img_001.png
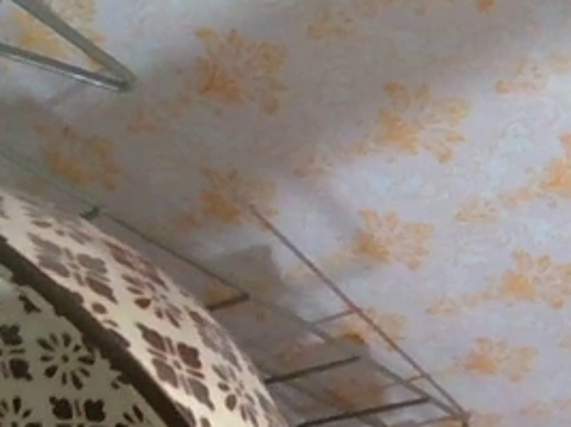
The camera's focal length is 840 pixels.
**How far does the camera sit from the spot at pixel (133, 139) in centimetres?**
Approximately 48.1 centimetres.

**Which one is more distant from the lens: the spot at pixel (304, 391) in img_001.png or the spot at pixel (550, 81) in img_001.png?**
The spot at pixel (304, 391) in img_001.png.

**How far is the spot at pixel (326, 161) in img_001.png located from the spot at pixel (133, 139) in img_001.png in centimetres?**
Approximately 10.9 centimetres.

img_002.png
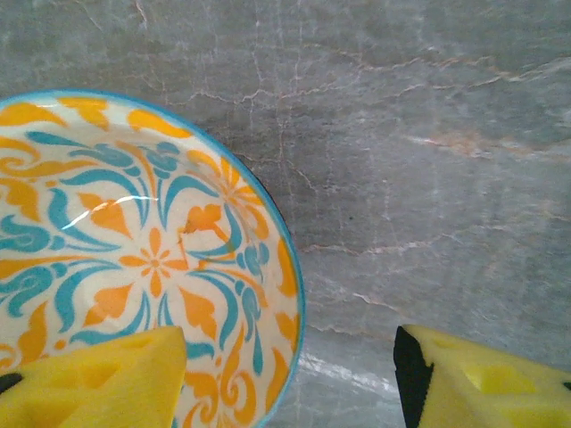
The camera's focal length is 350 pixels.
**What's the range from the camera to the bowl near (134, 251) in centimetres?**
Approximately 14.4 centimetres.

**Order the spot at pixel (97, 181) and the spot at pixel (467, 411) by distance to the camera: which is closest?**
The spot at pixel (467, 411).

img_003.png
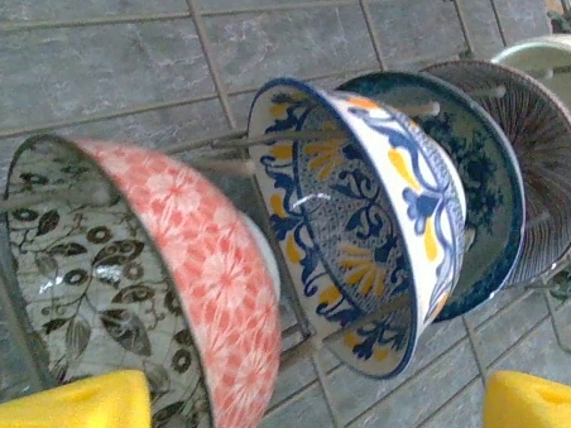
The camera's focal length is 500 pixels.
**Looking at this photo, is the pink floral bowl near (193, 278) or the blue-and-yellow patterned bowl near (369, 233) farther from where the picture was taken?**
The blue-and-yellow patterned bowl.

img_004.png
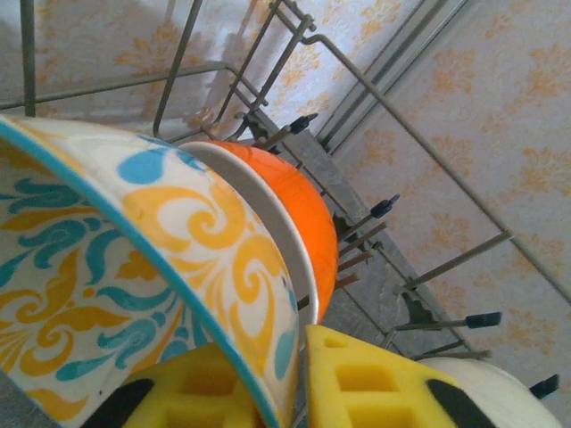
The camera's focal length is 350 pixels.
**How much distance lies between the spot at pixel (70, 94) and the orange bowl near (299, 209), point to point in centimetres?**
Approximately 17.3 centimetres.

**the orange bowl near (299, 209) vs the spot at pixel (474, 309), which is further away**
The spot at pixel (474, 309).

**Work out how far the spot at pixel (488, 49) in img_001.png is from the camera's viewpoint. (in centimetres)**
Approximately 39.7 centimetres.

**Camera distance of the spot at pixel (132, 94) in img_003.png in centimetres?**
Approximately 24.6 centimetres.

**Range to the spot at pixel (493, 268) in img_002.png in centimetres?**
Approximately 16.7 centimetres.

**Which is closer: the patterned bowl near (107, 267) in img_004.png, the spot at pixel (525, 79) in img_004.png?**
The patterned bowl near (107, 267) in img_004.png.

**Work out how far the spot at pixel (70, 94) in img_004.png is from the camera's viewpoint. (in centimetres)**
Approximately 21.4 centimetres.

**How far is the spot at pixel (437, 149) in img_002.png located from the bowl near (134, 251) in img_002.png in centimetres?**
Approximately 13.8 centimetres.

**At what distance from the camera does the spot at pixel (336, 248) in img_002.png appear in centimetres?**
Approximately 16.9 centimetres.

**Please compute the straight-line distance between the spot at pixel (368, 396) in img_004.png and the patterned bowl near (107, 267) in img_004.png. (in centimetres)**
Approximately 10.7 centimetres.

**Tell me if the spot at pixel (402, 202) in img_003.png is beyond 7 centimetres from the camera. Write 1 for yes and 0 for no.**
1

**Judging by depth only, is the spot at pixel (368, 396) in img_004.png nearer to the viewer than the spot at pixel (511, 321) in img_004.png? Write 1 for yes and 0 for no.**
1

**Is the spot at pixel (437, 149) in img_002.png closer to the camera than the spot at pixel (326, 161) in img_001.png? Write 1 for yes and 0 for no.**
1

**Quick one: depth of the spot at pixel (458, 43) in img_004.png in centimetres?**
Approximately 37.3 centimetres.

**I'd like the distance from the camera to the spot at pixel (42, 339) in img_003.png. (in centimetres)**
Approximately 21.0 centimetres.

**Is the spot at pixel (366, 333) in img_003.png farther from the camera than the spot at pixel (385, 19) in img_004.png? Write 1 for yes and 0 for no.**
0

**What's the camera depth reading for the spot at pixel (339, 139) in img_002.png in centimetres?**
Approximately 15.8 centimetres.

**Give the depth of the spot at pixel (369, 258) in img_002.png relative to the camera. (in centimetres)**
Approximately 16.9 centimetres.

